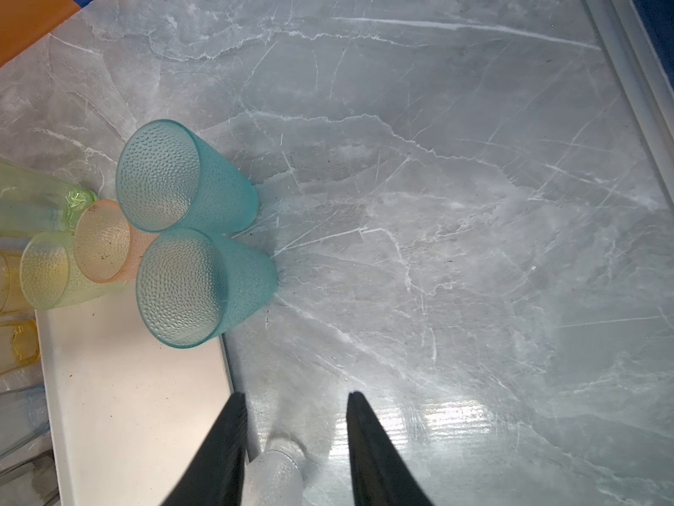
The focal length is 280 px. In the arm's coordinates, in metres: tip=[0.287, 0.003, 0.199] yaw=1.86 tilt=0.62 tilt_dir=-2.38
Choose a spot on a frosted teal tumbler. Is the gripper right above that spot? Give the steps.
Frosted teal tumbler: at (180, 183)
Going straight down, the gripper lands at: (357, 315)
Error right in the picture ≈ -0.113 m
Error up in the picture ≈ 0.099 m
Picture right, in the arm's axes = (cos(yaw), sin(yaw)) = (cos(1.86), sin(1.86)) = (-0.285, 0.958)
Picture up, in the arm's axes = (-sin(yaw), cos(yaw)) = (-0.958, -0.285)
Move = error right × picture right + error up × picture up = -0.113 × (-0.285, 0.958) + 0.099 × (-0.958, -0.285) = (-0.063, -0.136) m
New position = tip + move = (0.287, 0.003) + (-0.063, -0.136) = (0.224, -0.133) m
Distance to move = √((-0.063)² + (-0.136)²) = 0.150 m
Lined up (within 0.02 m)? 0.150 ≥ 0.02, so no
